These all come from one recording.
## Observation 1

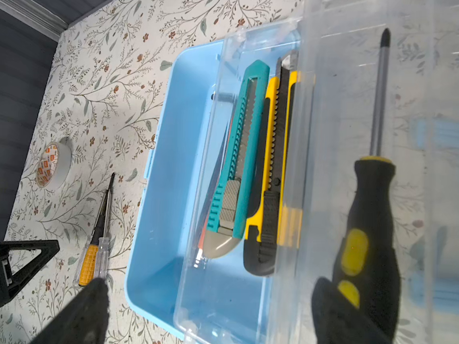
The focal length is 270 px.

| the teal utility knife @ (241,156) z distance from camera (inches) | 8.7 |
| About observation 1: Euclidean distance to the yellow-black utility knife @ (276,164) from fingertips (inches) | 4.8 |
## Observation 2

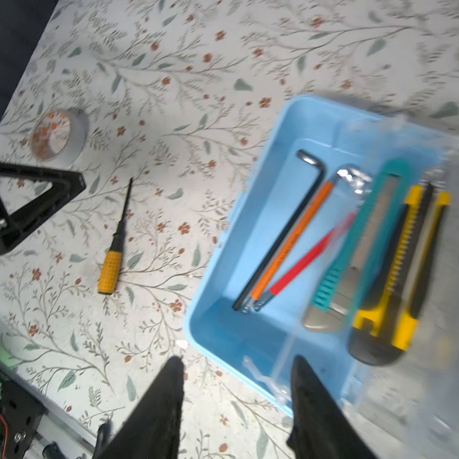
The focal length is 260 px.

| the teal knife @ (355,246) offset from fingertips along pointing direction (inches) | 4.9 |
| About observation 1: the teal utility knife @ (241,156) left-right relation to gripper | right |
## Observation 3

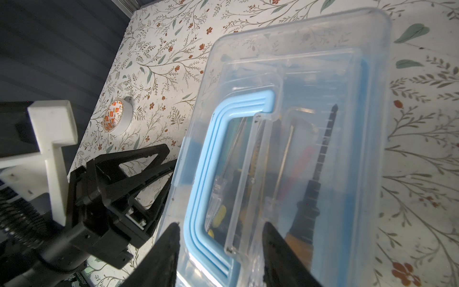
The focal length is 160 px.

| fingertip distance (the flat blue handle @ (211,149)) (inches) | 2.4 |
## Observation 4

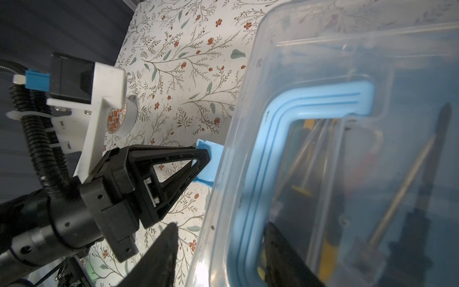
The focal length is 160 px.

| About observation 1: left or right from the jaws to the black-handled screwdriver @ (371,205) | right |
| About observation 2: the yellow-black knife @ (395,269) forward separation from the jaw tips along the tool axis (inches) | 4.1 |
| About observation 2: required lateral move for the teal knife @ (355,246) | right |
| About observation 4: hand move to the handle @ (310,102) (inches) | 2.0 to the right / 2.6 up / 1.0 forward |
